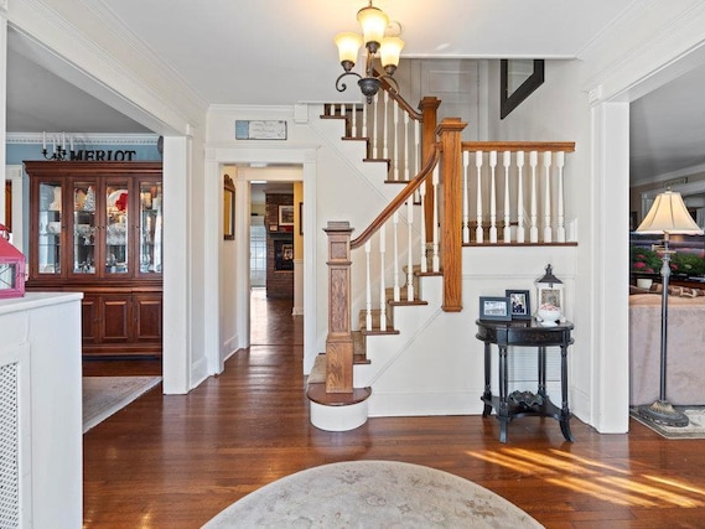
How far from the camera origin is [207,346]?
13.0 feet

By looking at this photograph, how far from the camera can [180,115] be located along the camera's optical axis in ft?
10.9

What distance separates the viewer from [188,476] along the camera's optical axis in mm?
2162

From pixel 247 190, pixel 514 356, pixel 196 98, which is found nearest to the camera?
pixel 514 356

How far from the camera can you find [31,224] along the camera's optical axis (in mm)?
4389

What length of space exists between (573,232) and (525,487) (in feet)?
5.93

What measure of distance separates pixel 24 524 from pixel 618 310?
124 inches

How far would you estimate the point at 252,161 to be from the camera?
397 cm

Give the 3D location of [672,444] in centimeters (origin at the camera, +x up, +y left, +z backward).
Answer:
(-112, -200, -241)

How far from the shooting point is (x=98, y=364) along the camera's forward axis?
4.35 meters

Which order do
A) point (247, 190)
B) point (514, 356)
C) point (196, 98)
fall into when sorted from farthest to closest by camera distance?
point (247, 190) → point (196, 98) → point (514, 356)

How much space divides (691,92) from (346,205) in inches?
128

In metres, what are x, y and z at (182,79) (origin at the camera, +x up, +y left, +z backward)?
(1.49, 1.37, -3.25)

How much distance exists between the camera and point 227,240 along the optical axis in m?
4.68

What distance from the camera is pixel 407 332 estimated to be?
2920 mm

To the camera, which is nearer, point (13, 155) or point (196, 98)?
point (196, 98)

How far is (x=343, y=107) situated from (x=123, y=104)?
1985mm

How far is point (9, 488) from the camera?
124 centimetres

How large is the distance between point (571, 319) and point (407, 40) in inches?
90.9

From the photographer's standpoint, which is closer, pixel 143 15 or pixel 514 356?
pixel 143 15

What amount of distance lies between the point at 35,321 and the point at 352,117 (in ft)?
11.3

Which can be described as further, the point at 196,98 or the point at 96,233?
the point at 96,233

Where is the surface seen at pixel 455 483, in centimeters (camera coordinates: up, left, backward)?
(-58, -27, -103)
